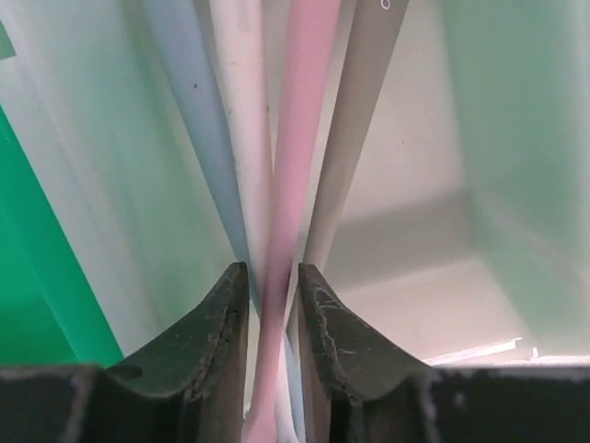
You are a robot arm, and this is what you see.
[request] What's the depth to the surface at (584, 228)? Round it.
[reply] Looking through the camera, the surface at (584, 228) is about 12 cm away.
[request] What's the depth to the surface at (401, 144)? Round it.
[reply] Looking through the camera, the surface at (401, 144) is about 18 cm away.
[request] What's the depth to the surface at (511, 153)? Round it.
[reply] Looking through the camera, the surface at (511, 153) is about 15 cm away.
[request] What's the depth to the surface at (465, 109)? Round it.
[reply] Looking through the camera, the surface at (465, 109) is about 17 cm away.
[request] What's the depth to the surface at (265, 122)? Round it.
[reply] Looking through the camera, the surface at (265, 122) is about 14 cm away.
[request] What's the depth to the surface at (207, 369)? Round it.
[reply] Looking through the camera, the surface at (207, 369) is about 7 cm away.
